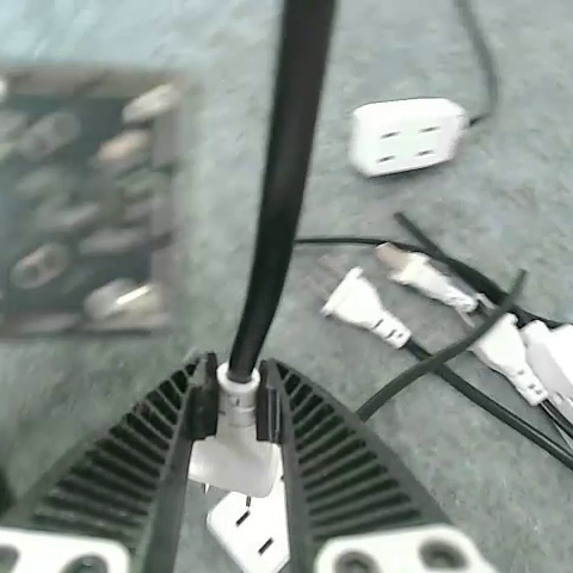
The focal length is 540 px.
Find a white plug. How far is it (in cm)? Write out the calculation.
Position in the image: (404, 134)
Edge pixels: (405, 101), (411, 168)
Size in the image = sqrt((411 - 405)**2 + (168 - 101)**2) = 67 px
Physical size ~ 3.1 cm
Distance from the camera = focal length * physical size / size in the image = 540 * 3.1 / 67 = 25.0 cm
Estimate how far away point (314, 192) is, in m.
0.261
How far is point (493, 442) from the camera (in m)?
0.232
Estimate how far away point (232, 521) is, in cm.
19.4
